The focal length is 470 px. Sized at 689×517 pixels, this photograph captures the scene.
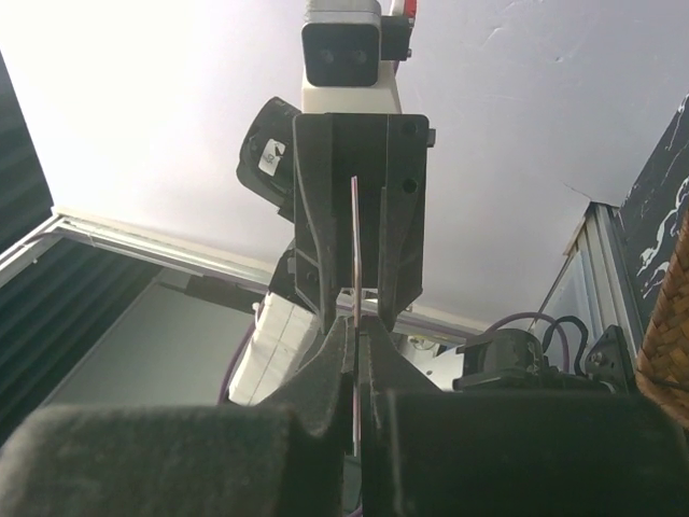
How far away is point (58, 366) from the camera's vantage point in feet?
9.00

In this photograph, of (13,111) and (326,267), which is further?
(13,111)

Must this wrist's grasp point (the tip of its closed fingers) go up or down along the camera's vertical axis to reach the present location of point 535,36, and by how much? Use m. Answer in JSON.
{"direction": "up", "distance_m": 0.275}

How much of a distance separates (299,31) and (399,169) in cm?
42.7

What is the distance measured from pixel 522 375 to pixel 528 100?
0.35 metres

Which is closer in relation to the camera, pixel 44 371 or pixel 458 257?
pixel 458 257

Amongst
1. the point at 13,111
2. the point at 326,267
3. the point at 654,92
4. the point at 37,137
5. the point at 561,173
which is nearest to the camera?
the point at 326,267

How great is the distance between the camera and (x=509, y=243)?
0.72 m

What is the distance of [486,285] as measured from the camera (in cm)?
78.2

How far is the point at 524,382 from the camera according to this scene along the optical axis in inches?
15.71

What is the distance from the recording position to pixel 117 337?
2.96 meters

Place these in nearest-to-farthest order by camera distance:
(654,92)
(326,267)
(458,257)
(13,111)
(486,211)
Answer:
(326,267), (654,92), (486,211), (458,257), (13,111)

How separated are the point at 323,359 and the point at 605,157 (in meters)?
0.61

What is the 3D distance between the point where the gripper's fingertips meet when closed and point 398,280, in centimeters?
11.3

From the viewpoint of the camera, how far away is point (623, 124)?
55.6 cm

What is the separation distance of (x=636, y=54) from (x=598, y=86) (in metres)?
0.05

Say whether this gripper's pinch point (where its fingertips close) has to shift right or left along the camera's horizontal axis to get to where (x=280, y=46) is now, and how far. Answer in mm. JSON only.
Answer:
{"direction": "left", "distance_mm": 81}

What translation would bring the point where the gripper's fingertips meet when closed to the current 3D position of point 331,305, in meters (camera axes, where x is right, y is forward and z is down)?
(-0.005, 0.063, 0.002)

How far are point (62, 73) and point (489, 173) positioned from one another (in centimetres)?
66.8

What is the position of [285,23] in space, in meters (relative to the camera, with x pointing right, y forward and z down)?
(-0.073, 0.588, -0.294)

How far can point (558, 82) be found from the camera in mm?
549

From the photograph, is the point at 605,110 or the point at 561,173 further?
the point at 561,173

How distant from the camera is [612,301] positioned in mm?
508

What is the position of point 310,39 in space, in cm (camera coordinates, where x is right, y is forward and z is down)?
(-1.7, 24.6, -11.5)

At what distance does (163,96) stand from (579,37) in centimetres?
57.2

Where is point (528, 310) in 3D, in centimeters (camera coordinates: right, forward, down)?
(31.8, 78.9, 9.0)

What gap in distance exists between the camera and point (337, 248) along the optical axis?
229 mm
